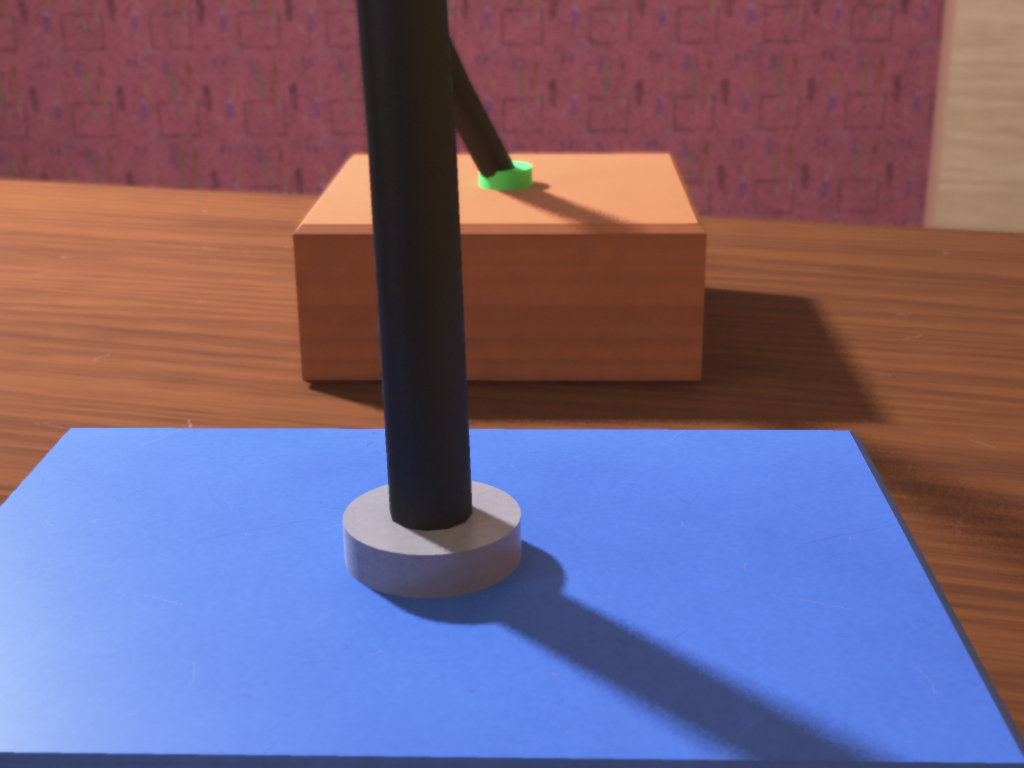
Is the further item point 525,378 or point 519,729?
point 525,378

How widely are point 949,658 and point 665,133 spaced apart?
3.077 meters

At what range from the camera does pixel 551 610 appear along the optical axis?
139 millimetres

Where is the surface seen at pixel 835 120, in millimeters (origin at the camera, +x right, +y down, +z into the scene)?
(740, -603, 3128)

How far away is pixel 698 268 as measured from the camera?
1.058ft

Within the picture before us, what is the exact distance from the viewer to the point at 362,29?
134 millimetres

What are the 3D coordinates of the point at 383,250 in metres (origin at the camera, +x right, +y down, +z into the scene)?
(-0.013, -0.014, 0.139)

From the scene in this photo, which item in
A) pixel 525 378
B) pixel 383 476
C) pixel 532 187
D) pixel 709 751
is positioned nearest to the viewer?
pixel 709 751

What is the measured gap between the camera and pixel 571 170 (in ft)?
1.250

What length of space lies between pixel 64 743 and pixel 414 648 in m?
0.033

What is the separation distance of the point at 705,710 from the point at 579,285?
20.9 centimetres

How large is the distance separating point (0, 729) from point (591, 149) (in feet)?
10.117

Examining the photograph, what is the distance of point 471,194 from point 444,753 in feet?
0.819

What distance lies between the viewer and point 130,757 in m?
0.117

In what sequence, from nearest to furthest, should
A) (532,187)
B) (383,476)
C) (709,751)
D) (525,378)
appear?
(709,751) → (383,476) → (525,378) → (532,187)

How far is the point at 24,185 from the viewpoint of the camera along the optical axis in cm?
56.7

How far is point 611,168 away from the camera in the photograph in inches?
15.09

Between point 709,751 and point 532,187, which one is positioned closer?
point 709,751

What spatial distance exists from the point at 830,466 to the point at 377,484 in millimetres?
57

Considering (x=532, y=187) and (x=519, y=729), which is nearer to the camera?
(x=519, y=729)

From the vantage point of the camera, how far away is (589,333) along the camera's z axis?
32.9cm

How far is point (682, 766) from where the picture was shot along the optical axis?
0.115m

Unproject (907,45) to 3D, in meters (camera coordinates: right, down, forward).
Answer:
(0.889, -0.761, 3.072)
